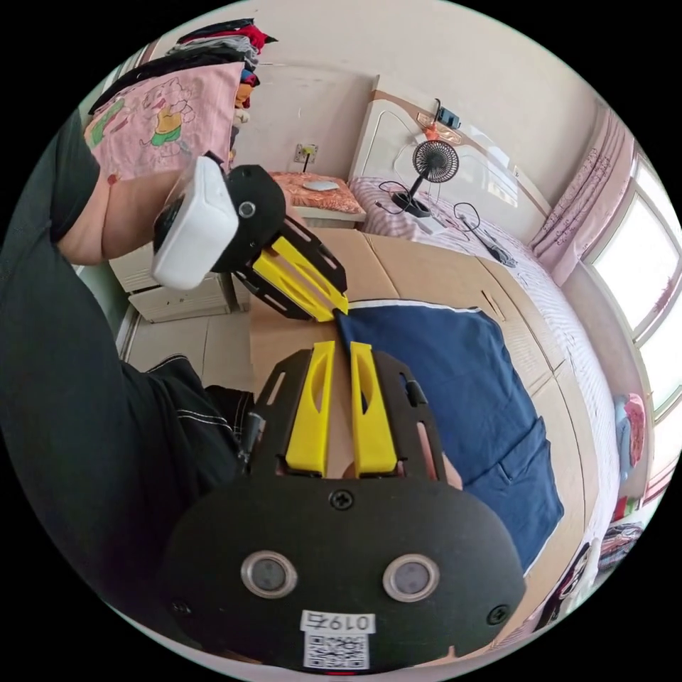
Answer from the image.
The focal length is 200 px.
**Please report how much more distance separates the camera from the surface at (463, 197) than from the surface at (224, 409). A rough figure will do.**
47 inches

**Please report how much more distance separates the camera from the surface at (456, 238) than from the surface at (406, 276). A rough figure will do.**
19 inches

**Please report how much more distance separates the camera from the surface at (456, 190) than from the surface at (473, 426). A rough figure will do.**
44 inches

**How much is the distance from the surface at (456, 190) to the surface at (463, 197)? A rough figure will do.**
6 inches

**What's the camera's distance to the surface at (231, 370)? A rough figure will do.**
54 inches

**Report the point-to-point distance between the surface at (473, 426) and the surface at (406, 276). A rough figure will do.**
21 inches

